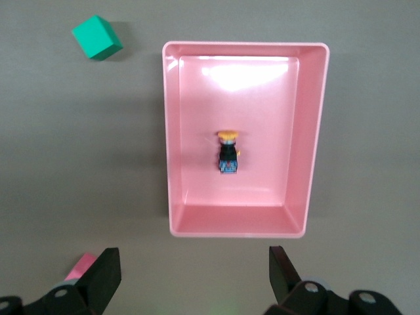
**how far ahead of the gripper tips is the tray near (236, 228) along its axis
Report lengths in cm. Tell me briefly.**
30.1 cm ahead.

**Left of the end effector or right of it, where's the lego minifigure near (228, 152)? Tell me briefly.**
Right, judging by the image.

**How far to the left or right of where the gripper is pointing is the tray near (236, 228)? Report lengths in cm. Tell me briefly.**
Looks like 6.0 cm right.

